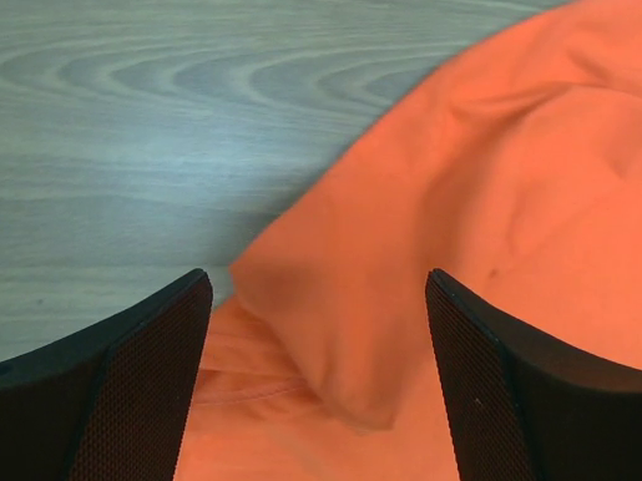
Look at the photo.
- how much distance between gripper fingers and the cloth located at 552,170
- Distance from the fingertips to the cloth located at 552,170: 166 mm.
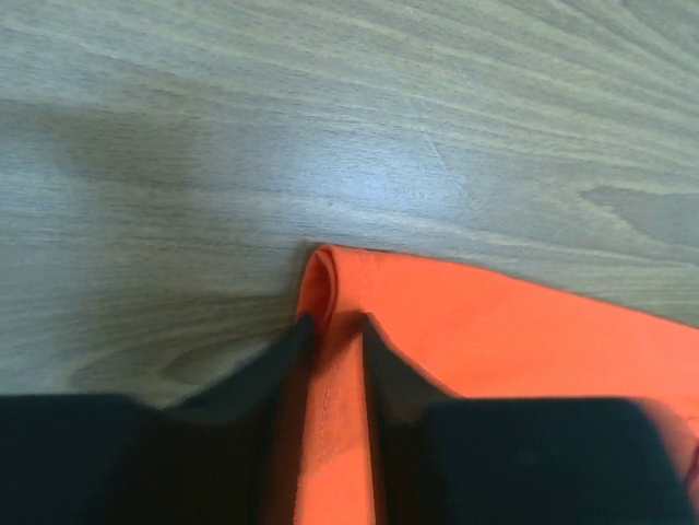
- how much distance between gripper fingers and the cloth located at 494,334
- Distance from the fingertips to the cloth located at 494,334: 92 mm.
